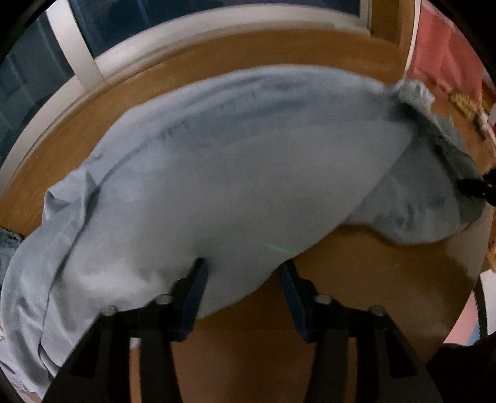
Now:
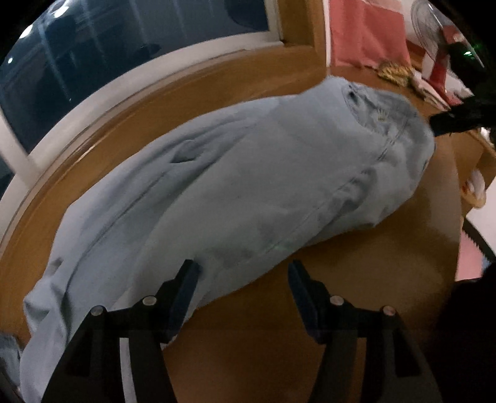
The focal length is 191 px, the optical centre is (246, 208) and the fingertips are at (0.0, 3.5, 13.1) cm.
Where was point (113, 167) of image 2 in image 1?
[177, 87]
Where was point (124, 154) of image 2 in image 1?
[190, 78]
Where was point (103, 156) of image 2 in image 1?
[169, 75]
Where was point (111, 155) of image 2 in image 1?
[177, 76]
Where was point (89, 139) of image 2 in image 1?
[156, 58]
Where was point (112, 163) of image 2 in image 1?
[176, 83]
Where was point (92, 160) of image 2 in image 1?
[157, 76]
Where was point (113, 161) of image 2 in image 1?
[178, 81]
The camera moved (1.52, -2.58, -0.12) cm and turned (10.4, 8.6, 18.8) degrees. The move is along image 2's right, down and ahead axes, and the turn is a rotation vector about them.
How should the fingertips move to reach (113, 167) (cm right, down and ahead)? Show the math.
Same point in image 1: (177, 87)
Lens distortion: too large to triangulate
Depth by eye ≈ 21.3 cm
Right of the camera ≈ -18.4 cm
Down from the camera ≈ -5.7 cm
From the fingertips = (right, down, depth) - fingertips = (-18.4, -5.7, 21.3) - (0.0, 3.5, 13.1) = (-18.4, -9.2, 8.2) cm
Is that point where the fingertips would close? no
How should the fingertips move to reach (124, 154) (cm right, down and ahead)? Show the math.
Same point in image 1: (190, 78)
Lens distortion: too large to triangulate
Depth by eye ≈ 21.7 cm
Right of the camera ≈ -16.9 cm
Down from the camera ≈ -7.5 cm
From the fingertips = (right, down, depth) - fingertips = (-16.9, -7.5, 21.7) - (0.0, 3.5, 13.1) = (-16.9, -11.0, 8.6) cm
Is that point where the fingertips would close? no
